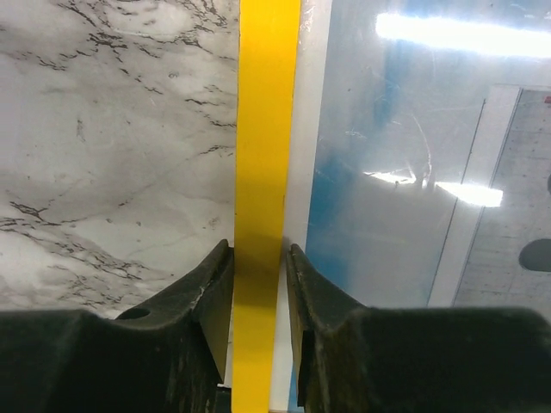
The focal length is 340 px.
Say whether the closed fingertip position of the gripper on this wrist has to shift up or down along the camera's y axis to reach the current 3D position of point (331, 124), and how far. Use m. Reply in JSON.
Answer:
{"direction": "up", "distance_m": 0.054}

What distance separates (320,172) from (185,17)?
0.266 ft

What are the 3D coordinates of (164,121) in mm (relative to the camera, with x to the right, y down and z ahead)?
(-49, -37, 144)

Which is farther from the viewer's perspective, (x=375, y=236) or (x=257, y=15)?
(x=375, y=236)

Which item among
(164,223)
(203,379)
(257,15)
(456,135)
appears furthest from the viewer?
(164,223)

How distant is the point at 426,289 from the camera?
0.556ft

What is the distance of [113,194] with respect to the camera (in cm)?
15.8

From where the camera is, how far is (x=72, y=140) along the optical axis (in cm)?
14.9

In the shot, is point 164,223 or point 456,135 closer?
point 456,135

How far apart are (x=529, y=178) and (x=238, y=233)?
0.421ft

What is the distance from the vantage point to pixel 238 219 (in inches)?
5.41

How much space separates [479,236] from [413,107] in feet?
0.231

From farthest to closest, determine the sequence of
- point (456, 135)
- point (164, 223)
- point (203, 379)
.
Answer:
point (164, 223), point (456, 135), point (203, 379)

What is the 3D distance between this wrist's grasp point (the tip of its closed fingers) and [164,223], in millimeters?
53

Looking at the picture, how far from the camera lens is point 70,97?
0.466 ft

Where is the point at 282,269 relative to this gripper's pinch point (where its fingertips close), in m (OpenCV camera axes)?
(0.008, 0.009, 0.007)

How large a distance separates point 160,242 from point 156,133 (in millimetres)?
54

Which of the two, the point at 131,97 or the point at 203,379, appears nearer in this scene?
the point at 203,379

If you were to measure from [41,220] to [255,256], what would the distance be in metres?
0.111

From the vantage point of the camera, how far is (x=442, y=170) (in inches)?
5.72

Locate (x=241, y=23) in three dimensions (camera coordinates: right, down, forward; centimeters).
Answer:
(-1.3, -6.3, 11.4)

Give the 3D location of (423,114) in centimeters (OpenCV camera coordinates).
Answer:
(5.9, -3.9, 13.6)

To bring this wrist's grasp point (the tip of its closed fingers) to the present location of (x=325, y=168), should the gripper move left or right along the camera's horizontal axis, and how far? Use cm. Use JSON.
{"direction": "right", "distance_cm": 2.6}

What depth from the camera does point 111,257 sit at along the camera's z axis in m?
0.172

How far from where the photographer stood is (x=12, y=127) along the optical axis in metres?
0.148

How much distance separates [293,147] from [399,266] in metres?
0.078

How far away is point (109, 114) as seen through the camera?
0.144 m
